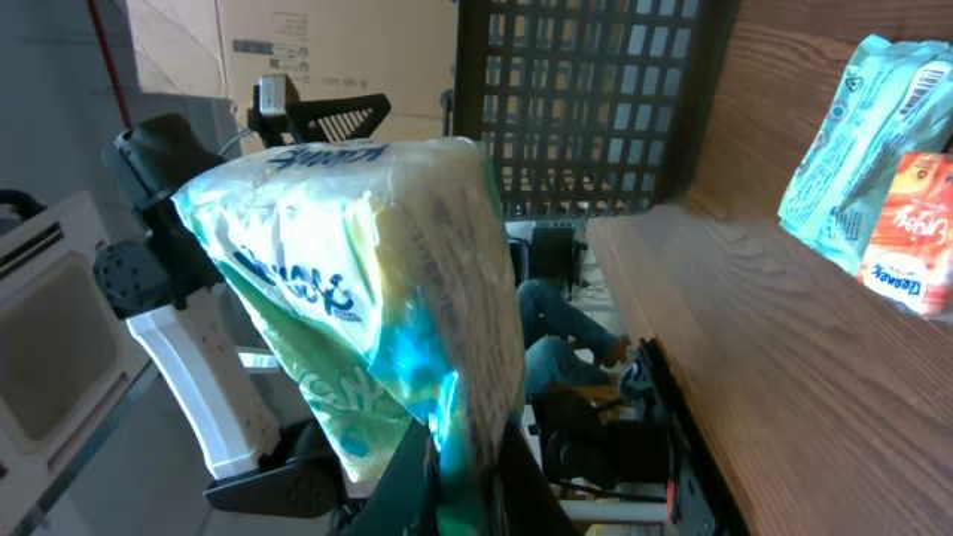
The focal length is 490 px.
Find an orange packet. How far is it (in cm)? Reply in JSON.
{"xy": [904, 270], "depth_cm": 24.5}
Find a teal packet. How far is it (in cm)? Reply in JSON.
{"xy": [891, 106], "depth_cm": 26.5}
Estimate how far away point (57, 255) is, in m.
3.258
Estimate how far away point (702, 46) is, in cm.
47.5
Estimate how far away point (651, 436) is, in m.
0.508
